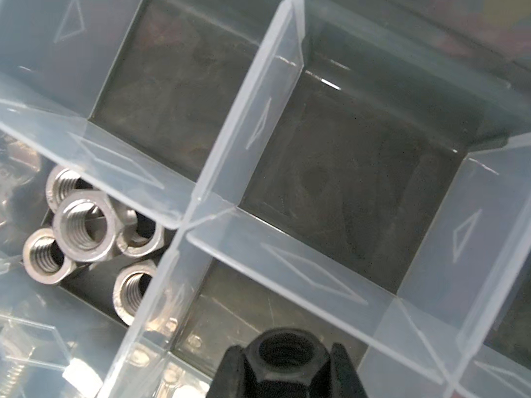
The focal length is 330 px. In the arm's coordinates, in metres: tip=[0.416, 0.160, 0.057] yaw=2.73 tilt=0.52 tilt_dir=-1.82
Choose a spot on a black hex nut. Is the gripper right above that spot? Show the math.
Black hex nut: pixel (281, 384)
Spot straight below the gripper: (284, 370)
Gap right in the image ≈ 0.001 m
Gap up in the image ≈ 0.005 m (measured in the arm's xy plane; from this camera angle, the point appears below the landing spot)
Image right, in the arm's axes = (cos(yaw), sin(yaw)) = (cos(2.73), sin(2.73)) = (-0.916, 0.400)
Image up, in the arm's axes = (-sin(yaw), cos(yaw)) = (-0.400, -0.916)
Move = gap right × image right + gap up × image up = 0.001 × (-0.916, 0.400) + 0.005 × (-0.400, -0.916) = (-0.003, -0.004) m
Target = tip + move = (0.416, 0.160) + (-0.003, -0.004) = (0.413, 0.156) m
Length of the move = √((-0.003)² + (-0.004)²) = 0.005 m
Lined up (within 0.02 m)? 0.005 < 0.02, so yes
